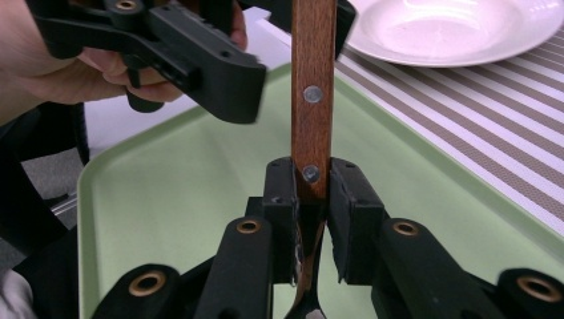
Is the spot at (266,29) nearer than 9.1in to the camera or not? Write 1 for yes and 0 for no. 0
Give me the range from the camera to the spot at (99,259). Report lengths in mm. 219mm.
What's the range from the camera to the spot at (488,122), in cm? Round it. The spot at (488,122) sits about 24cm away.
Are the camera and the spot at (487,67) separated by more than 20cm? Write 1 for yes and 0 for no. 1
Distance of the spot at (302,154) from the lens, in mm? Looks like 85mm.
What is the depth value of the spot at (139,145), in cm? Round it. The camera is 29cm from the spot at (139,145).
